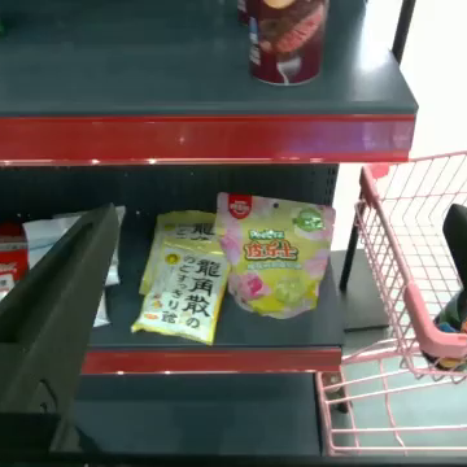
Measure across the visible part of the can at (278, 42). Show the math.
Physical size ≈ 6.2 cm
Endpoints: (251, 42), (323, 42)
Size in pixels = 323 − 251 = 72 px
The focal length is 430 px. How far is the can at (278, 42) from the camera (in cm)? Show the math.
Depth = focal length × physical size / size in pixels = 430 × 6.2 / 72 = 37.0 cm
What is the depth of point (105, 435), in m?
0.970
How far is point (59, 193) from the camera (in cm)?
83.0
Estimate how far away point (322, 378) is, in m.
1.057
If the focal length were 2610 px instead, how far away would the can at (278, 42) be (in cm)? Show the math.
Depth = focal length × physical size / size in pixels = 2610 × 6.2 / 72 = 224.8 cm
